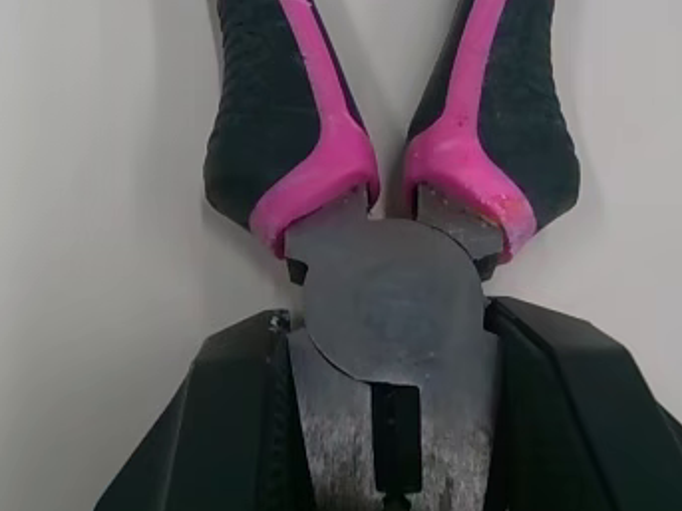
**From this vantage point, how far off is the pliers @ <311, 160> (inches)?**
3.7

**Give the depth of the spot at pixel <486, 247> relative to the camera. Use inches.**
3.7

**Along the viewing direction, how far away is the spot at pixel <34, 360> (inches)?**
4.0

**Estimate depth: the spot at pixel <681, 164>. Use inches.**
4.7

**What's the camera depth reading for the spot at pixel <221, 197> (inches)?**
3.9

